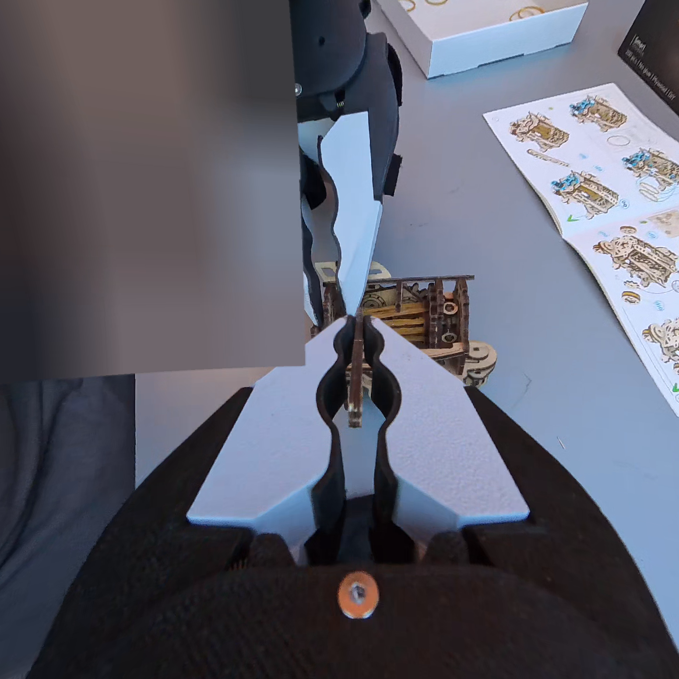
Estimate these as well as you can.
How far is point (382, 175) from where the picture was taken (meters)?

~0.174 m

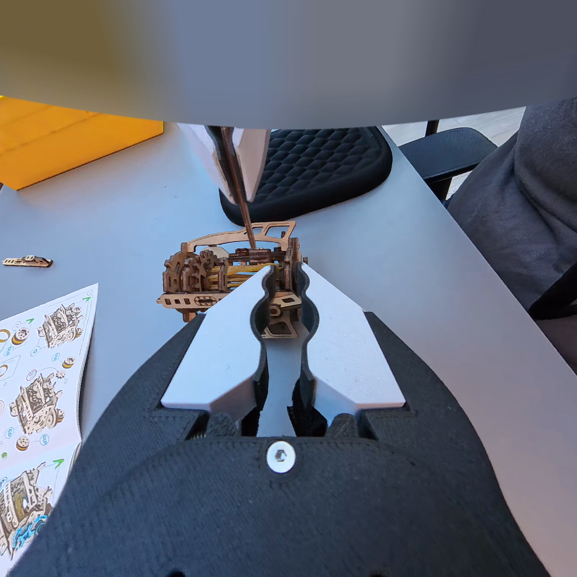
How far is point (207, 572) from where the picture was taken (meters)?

~0.037 m

